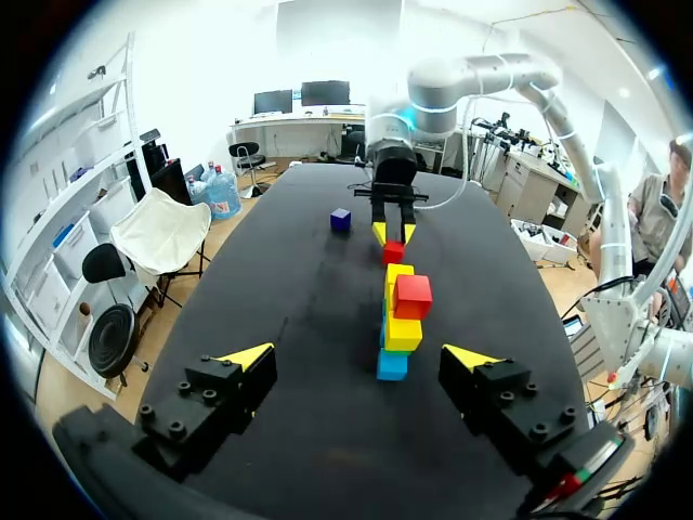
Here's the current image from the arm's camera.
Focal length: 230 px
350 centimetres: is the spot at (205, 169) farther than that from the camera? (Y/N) N
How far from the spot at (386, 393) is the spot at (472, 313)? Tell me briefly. The Euclidean distance from the spot at (472, 313) to the spot at (386, 393) measures 18.7 centimetres.
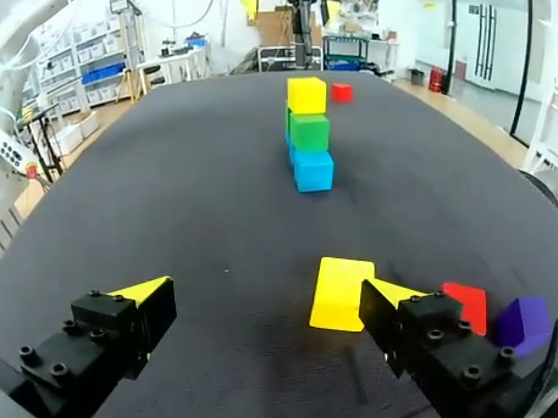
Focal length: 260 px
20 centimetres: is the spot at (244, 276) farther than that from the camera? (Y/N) N
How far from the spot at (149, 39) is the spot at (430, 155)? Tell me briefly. The Euclidean distance from the spot at (430, 155) to the spot at (149, 39) measures 464.5 centimetres.
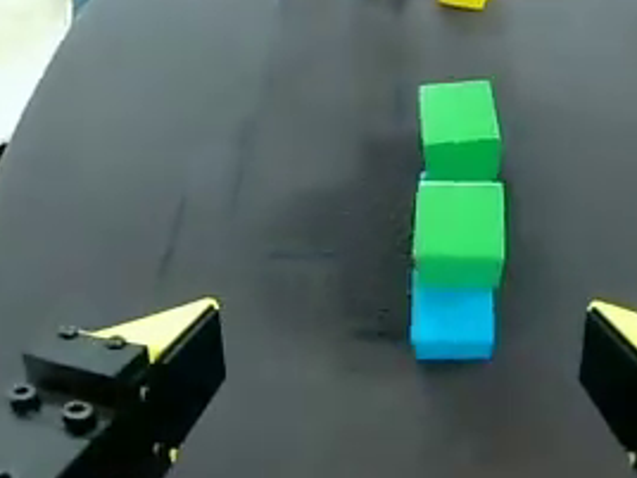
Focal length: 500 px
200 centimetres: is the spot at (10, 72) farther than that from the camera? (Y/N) N
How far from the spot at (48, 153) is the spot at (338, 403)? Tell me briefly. The Euclidean distance from the spot at (338, 403) to the spot at (48, 153) measures 26.3 centimetres.
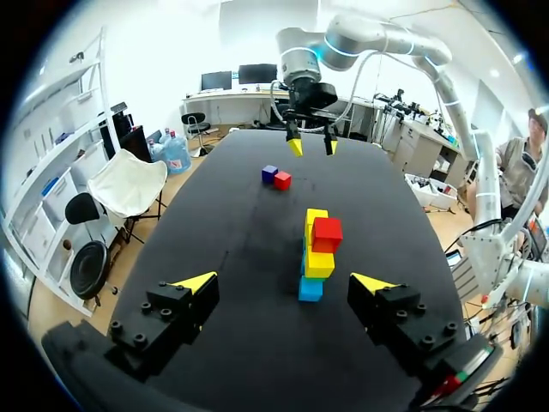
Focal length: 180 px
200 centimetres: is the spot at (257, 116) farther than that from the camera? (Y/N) Y
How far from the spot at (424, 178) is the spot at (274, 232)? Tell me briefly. The Euclidean distance from the spot at (274, 232) to the spot at (424, 178) measures 218.2 centimetres.
